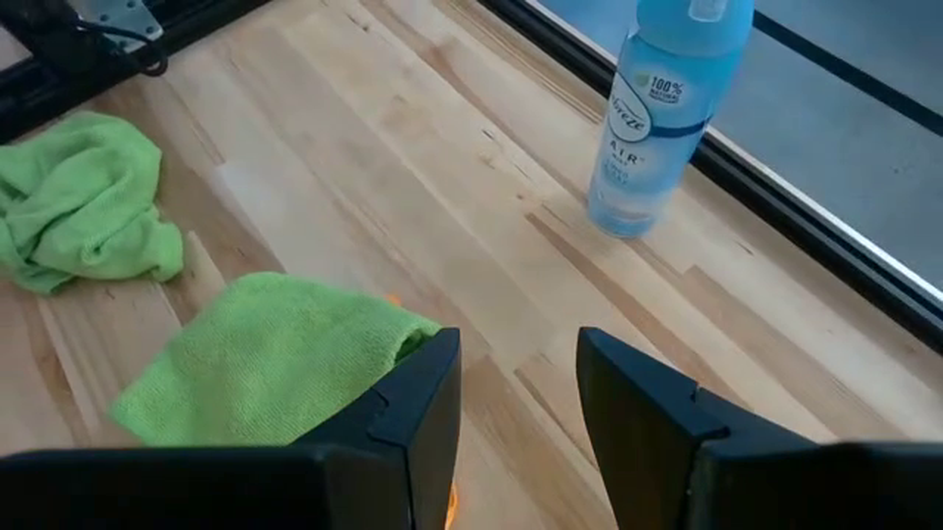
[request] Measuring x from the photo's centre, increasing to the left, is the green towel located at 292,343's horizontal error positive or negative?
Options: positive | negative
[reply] positive
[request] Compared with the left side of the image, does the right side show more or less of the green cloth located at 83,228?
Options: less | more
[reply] less
